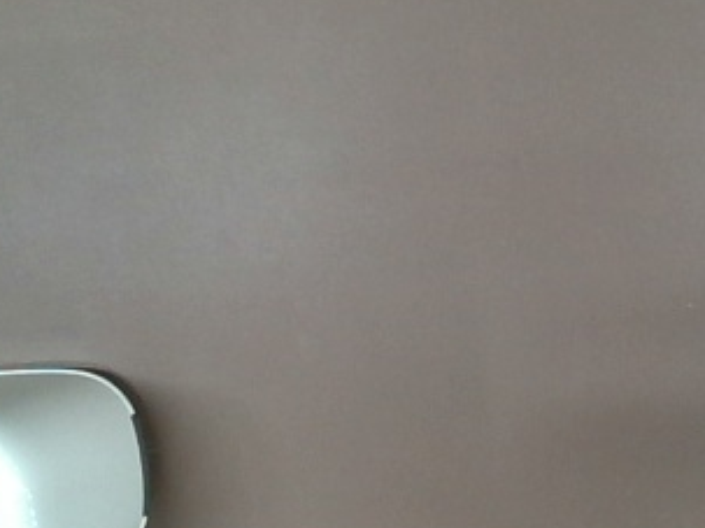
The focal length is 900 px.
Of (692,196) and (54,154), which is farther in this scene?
(54,154)

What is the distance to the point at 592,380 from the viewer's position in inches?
23.25

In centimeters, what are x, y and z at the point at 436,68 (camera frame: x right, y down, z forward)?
(5.6, -12.8, 59.8)

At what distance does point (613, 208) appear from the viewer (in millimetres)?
586

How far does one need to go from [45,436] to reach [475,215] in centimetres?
29.4

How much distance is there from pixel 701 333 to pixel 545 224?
12.8cm

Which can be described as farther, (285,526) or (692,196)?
(285,526)

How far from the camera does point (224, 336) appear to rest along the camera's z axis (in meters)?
0.620

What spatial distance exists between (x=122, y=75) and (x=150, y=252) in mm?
118

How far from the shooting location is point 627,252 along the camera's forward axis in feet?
1.921

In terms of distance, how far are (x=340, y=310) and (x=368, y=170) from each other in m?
0.095

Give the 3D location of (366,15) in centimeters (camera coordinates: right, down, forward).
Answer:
(1.1, -16.3, 60.2)

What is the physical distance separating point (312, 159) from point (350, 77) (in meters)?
0.059

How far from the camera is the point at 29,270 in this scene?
2.084ft

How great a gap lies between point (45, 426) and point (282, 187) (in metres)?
0.210

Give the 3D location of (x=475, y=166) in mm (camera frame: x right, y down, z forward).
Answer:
(82, -64, 596)

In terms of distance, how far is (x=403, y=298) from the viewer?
0.605 meters

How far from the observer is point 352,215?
60.7cm

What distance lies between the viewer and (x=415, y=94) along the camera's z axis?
0.600 m

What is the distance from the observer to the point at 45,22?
0.629m
